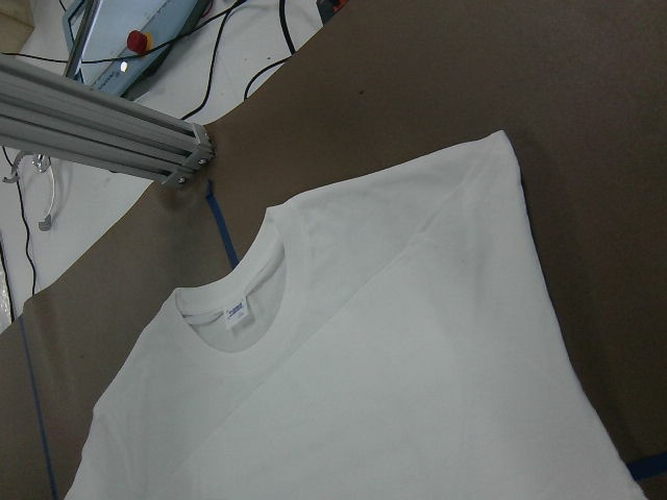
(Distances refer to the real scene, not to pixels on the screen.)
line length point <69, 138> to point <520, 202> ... 0.347 metres
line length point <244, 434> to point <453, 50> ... 0.369 metres
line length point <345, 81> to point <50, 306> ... 0.499 metres
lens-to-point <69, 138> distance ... 0.384 metres
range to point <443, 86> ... 0.360 metres
